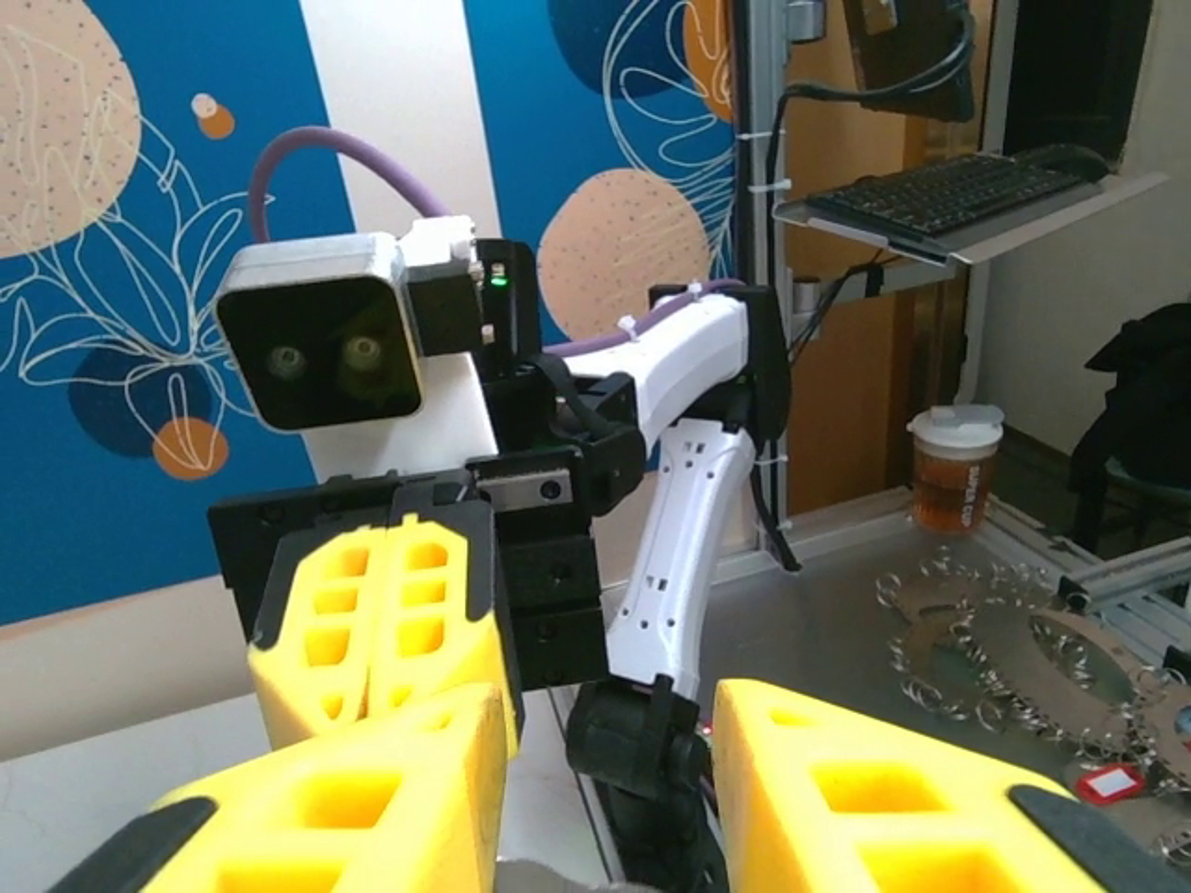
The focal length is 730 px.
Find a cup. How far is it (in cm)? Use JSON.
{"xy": [957, 438], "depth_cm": 79.2}
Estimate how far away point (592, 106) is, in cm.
64.0
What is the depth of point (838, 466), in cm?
109.8
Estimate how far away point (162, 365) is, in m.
0.627
